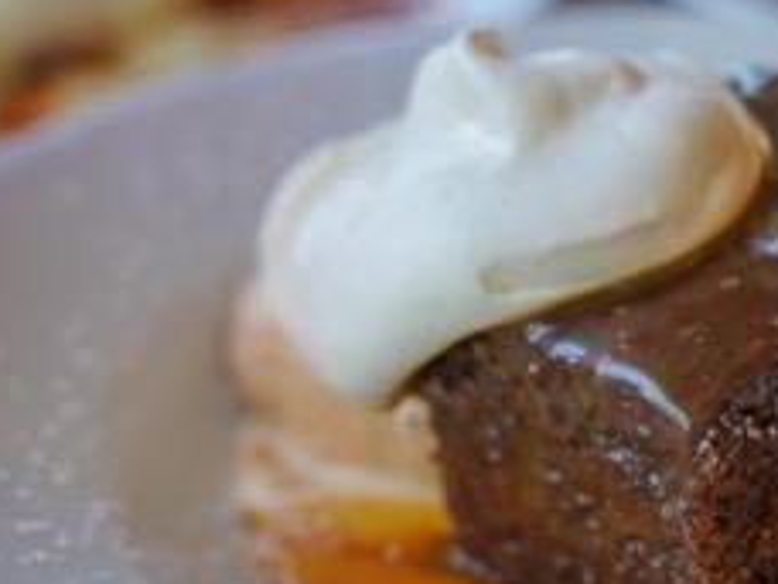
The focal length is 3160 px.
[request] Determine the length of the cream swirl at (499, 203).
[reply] 65 millimeters
